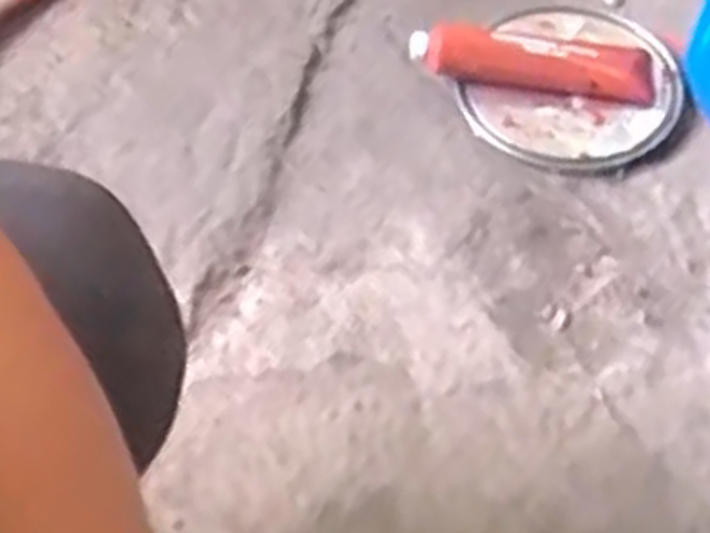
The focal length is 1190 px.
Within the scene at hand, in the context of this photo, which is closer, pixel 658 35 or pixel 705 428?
pixel 705 428

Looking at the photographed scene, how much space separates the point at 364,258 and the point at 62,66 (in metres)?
0.259

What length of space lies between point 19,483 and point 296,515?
0.327m

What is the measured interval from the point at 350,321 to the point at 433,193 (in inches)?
4.24

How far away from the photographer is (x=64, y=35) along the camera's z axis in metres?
0.845

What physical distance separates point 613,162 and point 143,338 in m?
0.411

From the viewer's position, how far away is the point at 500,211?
2.493 feet

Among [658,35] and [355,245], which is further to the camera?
[658,35]

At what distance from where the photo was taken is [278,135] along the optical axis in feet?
2.616

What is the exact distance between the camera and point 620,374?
2.284ft

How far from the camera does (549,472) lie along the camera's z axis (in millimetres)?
663

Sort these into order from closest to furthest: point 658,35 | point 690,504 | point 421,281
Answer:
point 690,504 < point 421,281 < point 658,35

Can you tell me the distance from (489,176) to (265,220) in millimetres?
148

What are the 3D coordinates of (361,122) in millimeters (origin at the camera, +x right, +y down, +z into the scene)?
(5, -98, 808)

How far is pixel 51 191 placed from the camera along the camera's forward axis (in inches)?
17.89

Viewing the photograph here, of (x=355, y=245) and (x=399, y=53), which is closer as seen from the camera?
(x=355, y=245)

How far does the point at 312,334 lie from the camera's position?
2.346 feet

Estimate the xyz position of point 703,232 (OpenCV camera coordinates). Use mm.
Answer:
(224, -21, 751)

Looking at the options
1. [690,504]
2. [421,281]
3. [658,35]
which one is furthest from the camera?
[658,35]

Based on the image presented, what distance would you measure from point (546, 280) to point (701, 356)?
10.5cm

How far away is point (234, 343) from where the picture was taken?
709 millimetres

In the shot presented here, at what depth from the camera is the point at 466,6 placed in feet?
2.881

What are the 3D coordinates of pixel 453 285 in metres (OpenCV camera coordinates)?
(0.061, 0.012, 0.734)
